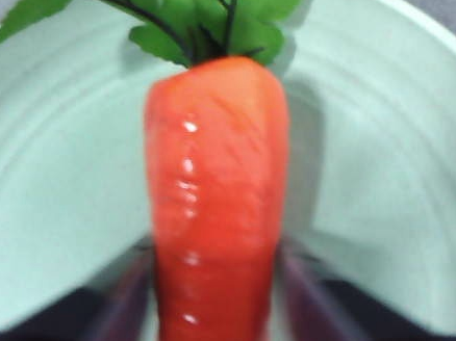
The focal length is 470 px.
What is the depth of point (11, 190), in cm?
16.0
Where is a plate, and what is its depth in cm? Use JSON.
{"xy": [11, 193], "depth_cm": 15.9}
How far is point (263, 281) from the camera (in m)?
0.117
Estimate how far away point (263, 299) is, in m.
0.118
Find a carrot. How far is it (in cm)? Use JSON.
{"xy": [217, 115], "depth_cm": 11.1}
